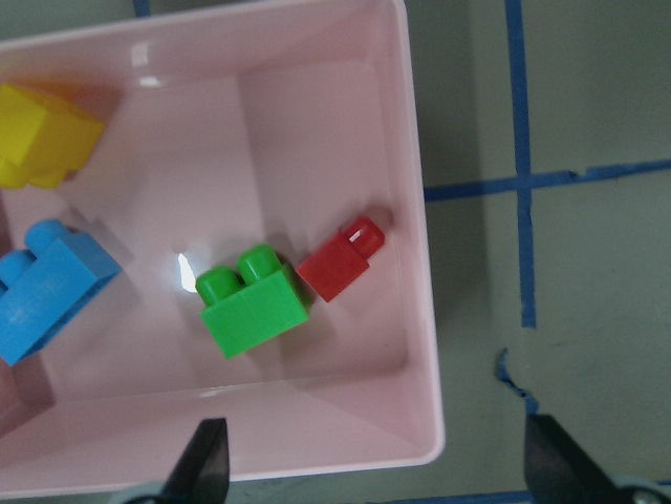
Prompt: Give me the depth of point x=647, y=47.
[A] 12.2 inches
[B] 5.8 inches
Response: A

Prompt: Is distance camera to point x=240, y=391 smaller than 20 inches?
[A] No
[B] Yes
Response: B

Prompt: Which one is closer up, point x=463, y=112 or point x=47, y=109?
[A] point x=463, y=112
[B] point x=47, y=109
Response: B

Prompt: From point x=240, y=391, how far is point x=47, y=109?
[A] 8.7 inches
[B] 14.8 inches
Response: A

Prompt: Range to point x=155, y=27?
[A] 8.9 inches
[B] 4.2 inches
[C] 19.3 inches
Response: A

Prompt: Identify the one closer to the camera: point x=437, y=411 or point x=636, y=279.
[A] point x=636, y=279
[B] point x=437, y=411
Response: B

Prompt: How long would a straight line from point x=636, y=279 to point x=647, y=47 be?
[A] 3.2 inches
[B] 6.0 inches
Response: B

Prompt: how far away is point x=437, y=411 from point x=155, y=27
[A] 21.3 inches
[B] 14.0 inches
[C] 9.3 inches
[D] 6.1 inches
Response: C

